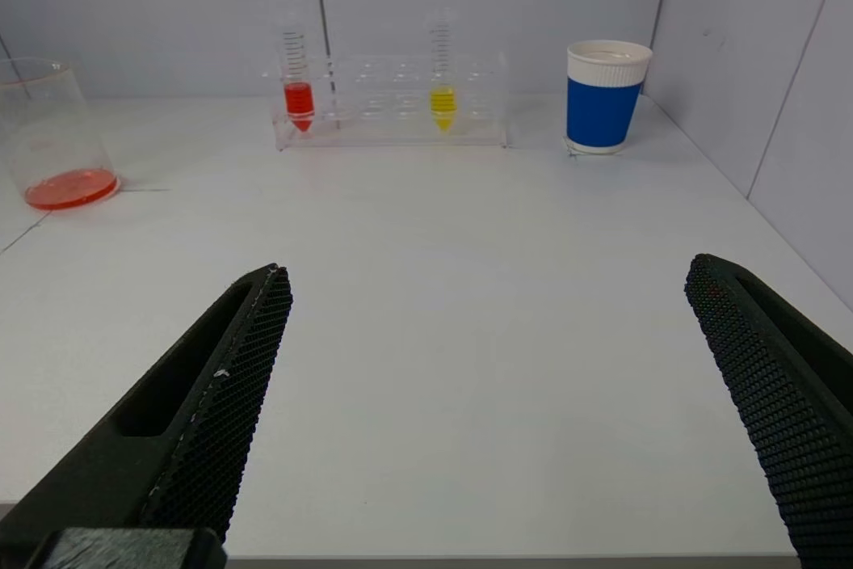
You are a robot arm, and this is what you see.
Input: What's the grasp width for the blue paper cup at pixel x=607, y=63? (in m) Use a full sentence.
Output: The breadth of the blue paper cup at pixel x=607, y=63 is about 0.062 metres.
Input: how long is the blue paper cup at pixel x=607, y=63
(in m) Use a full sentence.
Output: From one end to the other, the blue paper cup at pixel x=607, y=63 is roughly 0.111 metres.
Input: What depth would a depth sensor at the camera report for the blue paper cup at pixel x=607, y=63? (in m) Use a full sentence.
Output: Measured from the camera, the blue paper cup at pixel x=607, y=63 is 0.455 metres away.
